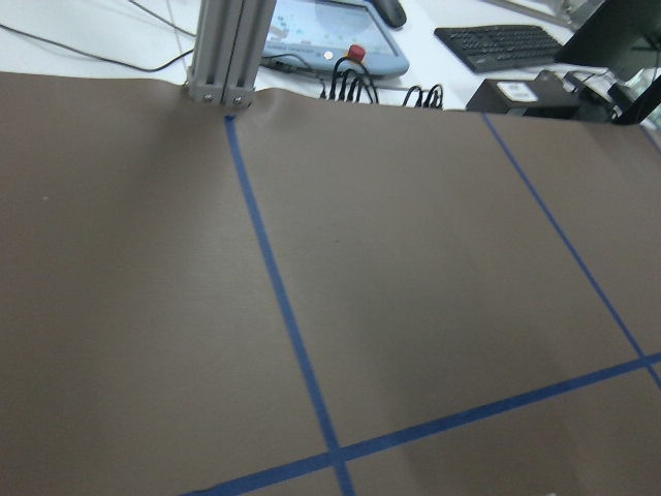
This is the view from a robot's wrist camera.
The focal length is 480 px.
Along the camera's viewing axis, the surface at (215, 204) is 17.0 inches out.
Comparing the surface at (538, 234) and the surface at (438, 459), the smaller distance from the camera belongs to the surface at (438, 459).
In this photo, of the surface at (94, 320) and the surface at (312, 219), the one closer to the camera is the surface at (94, 320).
From the camera's viewpoint, the closer of the surface at (105, 234) and the surface at (651, 460) is the surface at (105, 234).
The vector from the surface at (438, 459) to the surface at (215, 204) has a length of 11.4 inches.
